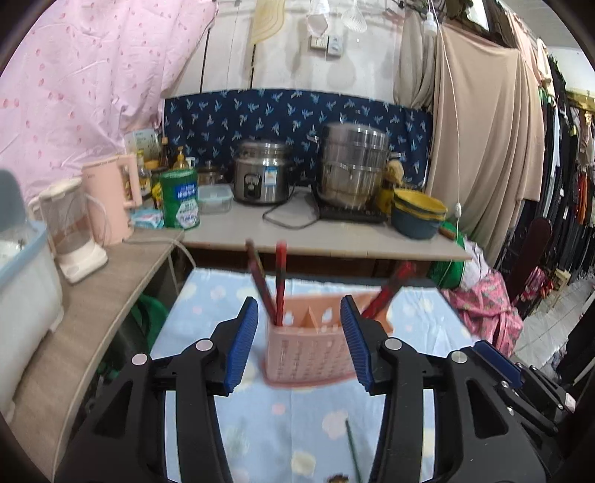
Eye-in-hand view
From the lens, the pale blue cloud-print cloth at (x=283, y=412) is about 0.262 meters away.
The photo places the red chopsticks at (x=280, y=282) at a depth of 0.206 meters.
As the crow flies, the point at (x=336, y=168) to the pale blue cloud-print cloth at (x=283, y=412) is 0.755 meters.
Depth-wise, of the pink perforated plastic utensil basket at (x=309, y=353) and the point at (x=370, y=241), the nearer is the pink perforated plastic utensil basket at (x=309, y=353).
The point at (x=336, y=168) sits 0.794 meters from the camera.
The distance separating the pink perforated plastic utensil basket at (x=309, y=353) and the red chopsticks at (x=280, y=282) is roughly 0.123 meters.
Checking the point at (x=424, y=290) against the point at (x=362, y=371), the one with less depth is the point at (x=362, y=371).
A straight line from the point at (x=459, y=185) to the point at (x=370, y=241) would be 0.781 meters long.
